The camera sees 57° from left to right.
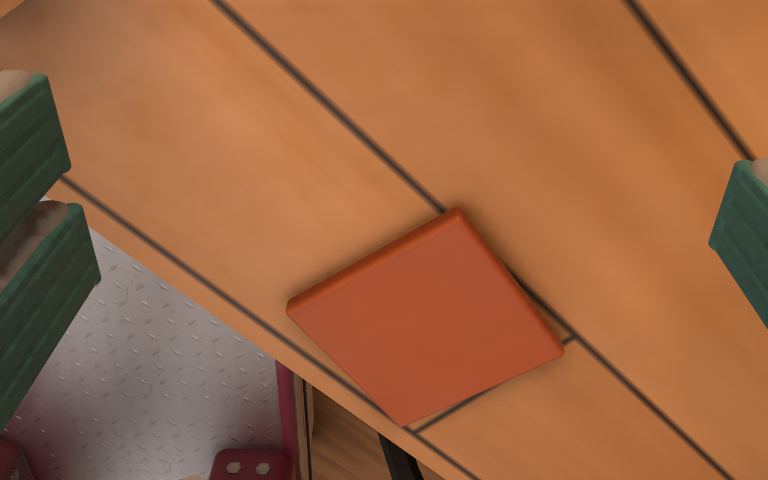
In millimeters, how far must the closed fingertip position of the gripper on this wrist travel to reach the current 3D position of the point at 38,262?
64

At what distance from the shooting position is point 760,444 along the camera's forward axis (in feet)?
0.94

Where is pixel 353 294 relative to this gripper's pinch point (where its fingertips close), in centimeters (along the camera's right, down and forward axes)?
(-1.3, 2.7, 10.4)

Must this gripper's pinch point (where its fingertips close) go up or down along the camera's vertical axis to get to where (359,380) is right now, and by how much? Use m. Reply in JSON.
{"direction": "down", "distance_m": 0.061}

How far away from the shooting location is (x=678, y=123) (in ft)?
0.68

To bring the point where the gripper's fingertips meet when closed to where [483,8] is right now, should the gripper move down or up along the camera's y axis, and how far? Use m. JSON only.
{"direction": "up", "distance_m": 0.053}

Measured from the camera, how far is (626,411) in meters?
0.28

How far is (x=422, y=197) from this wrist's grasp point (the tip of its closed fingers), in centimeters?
9.2

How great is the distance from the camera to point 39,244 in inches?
4.87

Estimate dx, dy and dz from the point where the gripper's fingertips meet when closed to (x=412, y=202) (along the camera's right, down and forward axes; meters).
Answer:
(0.007, -0.003, 0.092)

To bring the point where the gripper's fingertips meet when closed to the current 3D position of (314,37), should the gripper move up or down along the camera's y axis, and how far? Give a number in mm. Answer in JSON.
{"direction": "up", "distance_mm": 47}

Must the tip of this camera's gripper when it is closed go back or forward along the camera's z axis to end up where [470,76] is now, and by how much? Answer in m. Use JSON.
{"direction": "forward", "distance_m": 0.068}

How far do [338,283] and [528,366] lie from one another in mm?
76

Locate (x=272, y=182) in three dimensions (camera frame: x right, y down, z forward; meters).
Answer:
(-0.035, -0.018, 0.222)

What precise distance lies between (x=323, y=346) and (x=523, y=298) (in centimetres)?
7.2

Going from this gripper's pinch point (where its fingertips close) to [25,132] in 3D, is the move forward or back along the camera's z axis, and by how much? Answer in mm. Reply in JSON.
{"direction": "back", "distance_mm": 18}

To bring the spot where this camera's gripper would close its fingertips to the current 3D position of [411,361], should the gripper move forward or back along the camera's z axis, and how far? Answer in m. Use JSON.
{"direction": "forward", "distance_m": 0.121}

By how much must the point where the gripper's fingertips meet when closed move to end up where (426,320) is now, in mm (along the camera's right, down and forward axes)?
(12, 37, 110)

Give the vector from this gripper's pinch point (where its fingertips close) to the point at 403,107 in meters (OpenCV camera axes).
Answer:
(0.003, -0.030, 0.074)

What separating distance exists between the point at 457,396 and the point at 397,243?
0.232 ft
